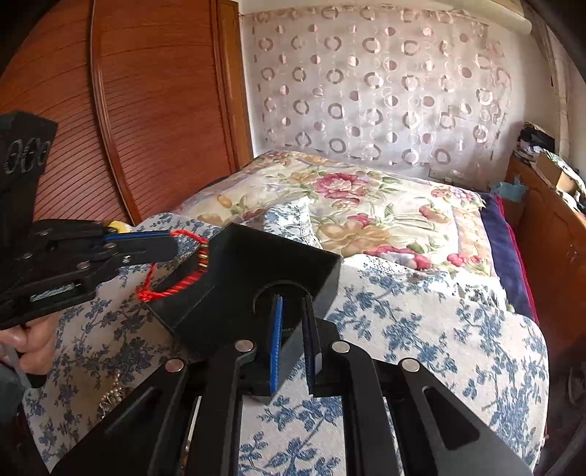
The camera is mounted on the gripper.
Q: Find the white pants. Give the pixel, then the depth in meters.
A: White pants not found
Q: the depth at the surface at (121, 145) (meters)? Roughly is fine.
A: 0.63
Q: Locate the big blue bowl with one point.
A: Not visible
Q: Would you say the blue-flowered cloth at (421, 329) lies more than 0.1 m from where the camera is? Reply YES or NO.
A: YES
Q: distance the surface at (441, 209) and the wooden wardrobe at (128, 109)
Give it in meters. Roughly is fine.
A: 1.39
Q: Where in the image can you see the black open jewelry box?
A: (256, 264)
